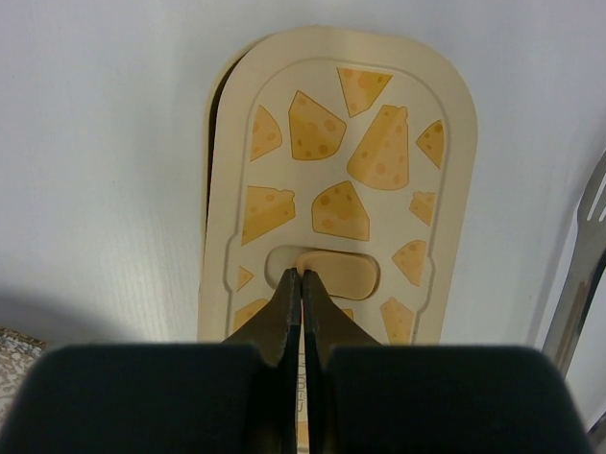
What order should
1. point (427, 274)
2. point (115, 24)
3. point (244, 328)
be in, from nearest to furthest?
1. point (244, 328)
2. point (427, 274)
3. point (115, 24)

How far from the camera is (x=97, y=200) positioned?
7.48 inches

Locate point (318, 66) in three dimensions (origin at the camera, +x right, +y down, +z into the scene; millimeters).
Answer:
(5, -56, 130)

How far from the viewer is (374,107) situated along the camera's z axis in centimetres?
13.3

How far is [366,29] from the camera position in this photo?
0.187 meters

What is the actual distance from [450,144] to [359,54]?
0.150 feet

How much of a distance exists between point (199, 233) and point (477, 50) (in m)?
0.173

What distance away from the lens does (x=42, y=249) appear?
191 millimetres

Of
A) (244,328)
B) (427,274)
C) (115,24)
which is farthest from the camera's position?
(115,24)

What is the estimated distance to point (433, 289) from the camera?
5.77 inches

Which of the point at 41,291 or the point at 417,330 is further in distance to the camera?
the point at 41,291

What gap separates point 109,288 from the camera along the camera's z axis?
197 mm

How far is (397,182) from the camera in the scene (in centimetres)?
13.8

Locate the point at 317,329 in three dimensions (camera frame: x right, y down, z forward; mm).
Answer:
(3, 24, 87)

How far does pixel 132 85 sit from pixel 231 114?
81 millimetres

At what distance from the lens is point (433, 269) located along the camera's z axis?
14.5cm

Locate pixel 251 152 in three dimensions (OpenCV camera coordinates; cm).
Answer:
(-1.9, -2.7, 13.7)

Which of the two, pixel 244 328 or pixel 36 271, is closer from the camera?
pixel 244 328

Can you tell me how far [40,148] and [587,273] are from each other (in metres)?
0.283

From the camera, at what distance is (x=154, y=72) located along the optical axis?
0.599ft

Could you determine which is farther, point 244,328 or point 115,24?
point 115,24

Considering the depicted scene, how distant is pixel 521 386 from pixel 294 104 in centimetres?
11.8

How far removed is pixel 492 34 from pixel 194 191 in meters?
0.173
